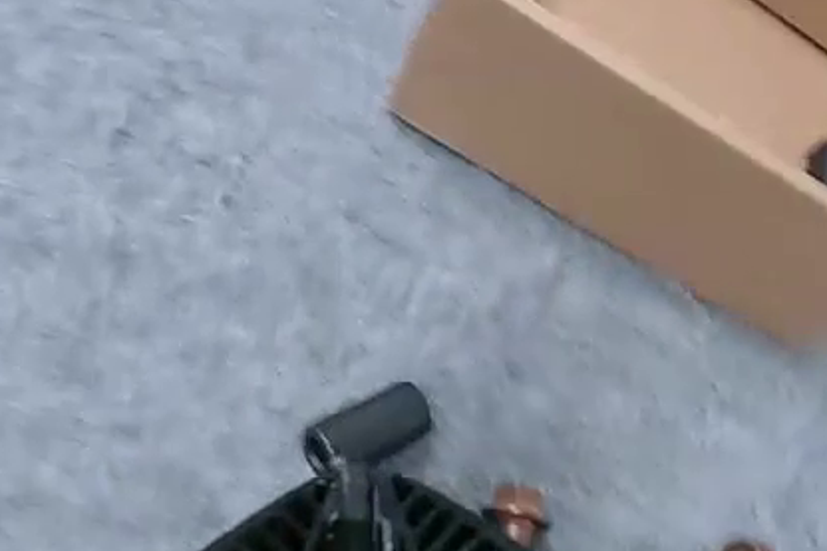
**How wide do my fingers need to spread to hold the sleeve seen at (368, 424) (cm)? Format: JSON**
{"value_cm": 1.7}

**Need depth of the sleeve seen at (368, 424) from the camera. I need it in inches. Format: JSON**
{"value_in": 9.8}

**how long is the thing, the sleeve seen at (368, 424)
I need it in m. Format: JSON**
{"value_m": 0.038}

